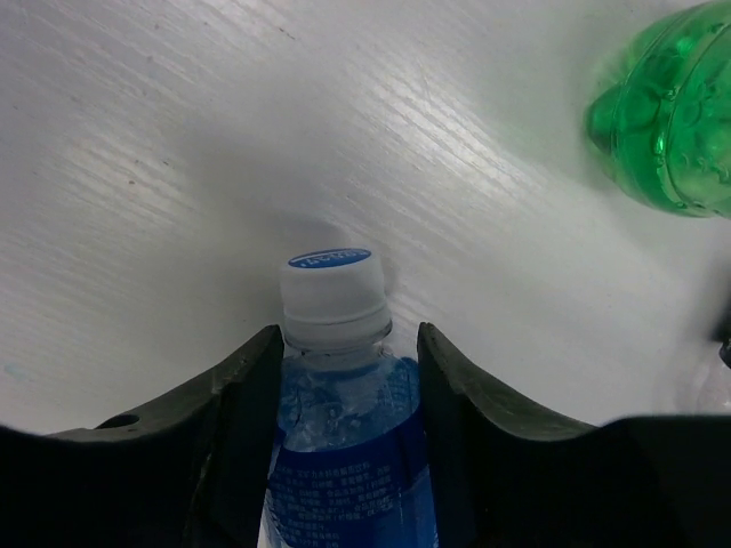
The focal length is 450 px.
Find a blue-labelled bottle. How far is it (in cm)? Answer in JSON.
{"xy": [348, 474], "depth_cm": 11.3}
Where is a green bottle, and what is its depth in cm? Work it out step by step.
Position in the image: (658, 125)
Edges: (658, 22), (658, 208)
Size in pixels = 208 - 22 = 186 px
True size ≈ 5.6 cm
Depth = focal length · true size / size in pixels = 450 · 5.6 / 186 = 13.5 cm
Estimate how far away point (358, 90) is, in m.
0.14
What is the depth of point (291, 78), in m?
0.13
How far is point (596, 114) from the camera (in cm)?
15.0
